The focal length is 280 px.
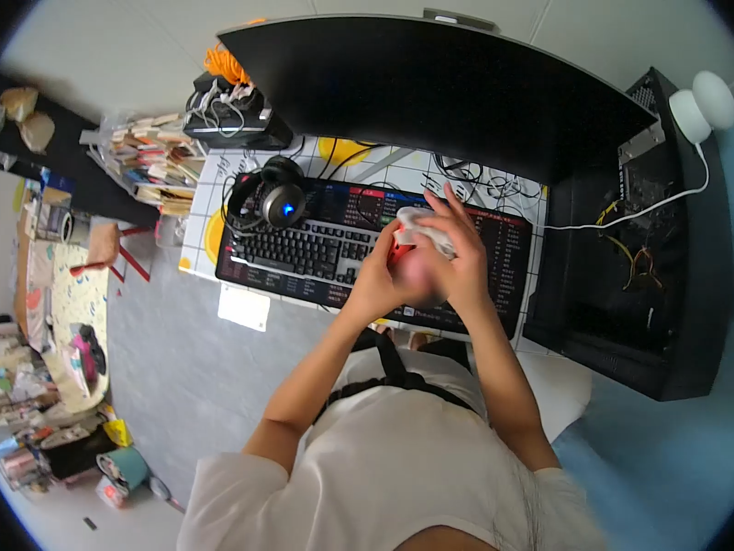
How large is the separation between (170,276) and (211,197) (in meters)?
1.372

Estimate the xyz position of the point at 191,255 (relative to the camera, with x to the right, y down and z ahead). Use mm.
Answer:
(-519, -58, 718)

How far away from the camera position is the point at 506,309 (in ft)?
1.898

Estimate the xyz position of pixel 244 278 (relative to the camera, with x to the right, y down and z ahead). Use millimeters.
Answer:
(-315, 9, 679)

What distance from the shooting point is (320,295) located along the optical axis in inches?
25.41

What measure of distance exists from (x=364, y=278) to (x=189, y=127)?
689 millimetres

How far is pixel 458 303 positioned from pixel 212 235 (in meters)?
0.674

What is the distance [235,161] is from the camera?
694 millimetres

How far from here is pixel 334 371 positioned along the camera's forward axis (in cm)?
35.4

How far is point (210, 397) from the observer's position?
5.912 ft

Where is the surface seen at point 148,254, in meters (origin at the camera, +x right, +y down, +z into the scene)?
(-1.759, -0.164, 1.768)

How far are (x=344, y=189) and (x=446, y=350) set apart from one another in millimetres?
484

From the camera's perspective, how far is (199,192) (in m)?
0.718

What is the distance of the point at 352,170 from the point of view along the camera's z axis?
2.108 feet

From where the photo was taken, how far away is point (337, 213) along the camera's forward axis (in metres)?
0.640

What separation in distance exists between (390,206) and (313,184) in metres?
0.185

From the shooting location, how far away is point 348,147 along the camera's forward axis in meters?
0.642

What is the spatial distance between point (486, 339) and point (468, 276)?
84 mm
